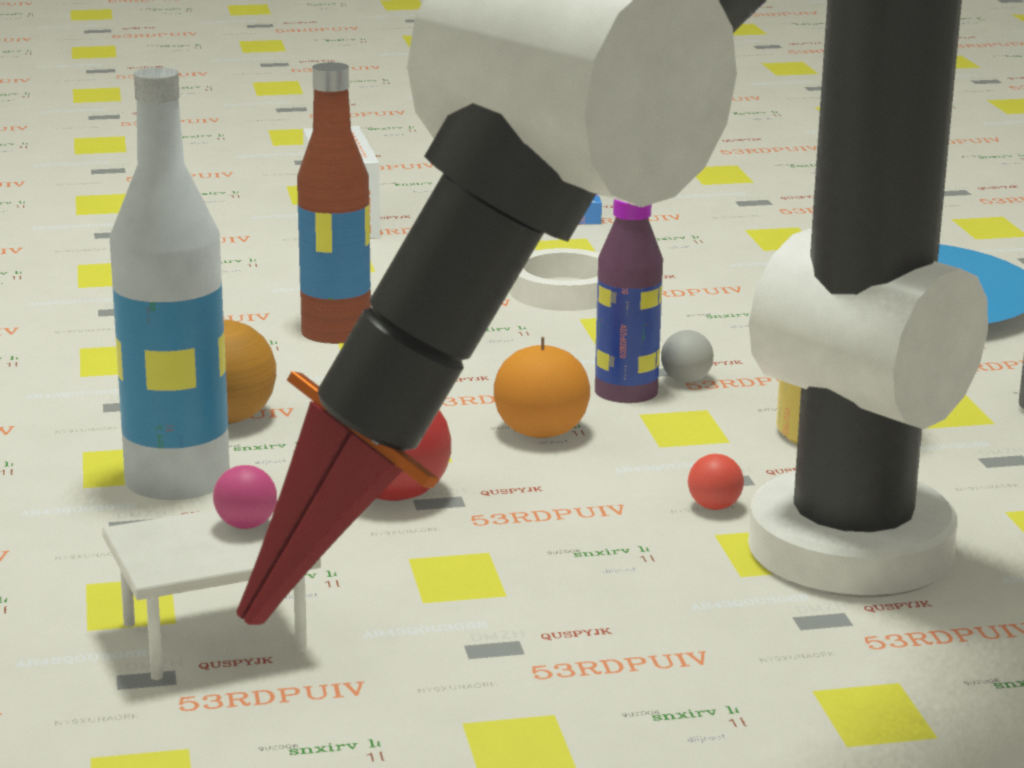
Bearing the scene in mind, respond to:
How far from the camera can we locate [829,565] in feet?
4.62

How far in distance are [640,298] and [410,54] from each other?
2.230 feet

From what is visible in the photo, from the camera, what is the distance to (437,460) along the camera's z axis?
151.7 centimetres

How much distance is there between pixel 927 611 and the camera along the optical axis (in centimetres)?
140.0

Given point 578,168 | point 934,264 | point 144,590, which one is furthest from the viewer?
point 934,264

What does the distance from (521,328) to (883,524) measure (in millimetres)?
516

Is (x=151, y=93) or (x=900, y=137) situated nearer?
(x=900, y=137)

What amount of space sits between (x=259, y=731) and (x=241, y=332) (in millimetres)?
458

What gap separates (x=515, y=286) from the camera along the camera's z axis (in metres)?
1.93

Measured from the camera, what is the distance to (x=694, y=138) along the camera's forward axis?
101.3cm

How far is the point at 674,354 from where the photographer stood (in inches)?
68.19

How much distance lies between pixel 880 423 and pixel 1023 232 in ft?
2.60

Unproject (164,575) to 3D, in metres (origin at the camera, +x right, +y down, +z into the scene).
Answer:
(-0.207, 0.114, 1.292)

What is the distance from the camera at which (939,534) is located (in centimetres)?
142.5

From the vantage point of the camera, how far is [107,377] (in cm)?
175.2

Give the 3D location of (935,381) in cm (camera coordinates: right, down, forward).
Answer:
(27.1, -0.2, 138.3)

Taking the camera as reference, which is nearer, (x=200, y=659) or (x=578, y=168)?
(x=578, y=168)
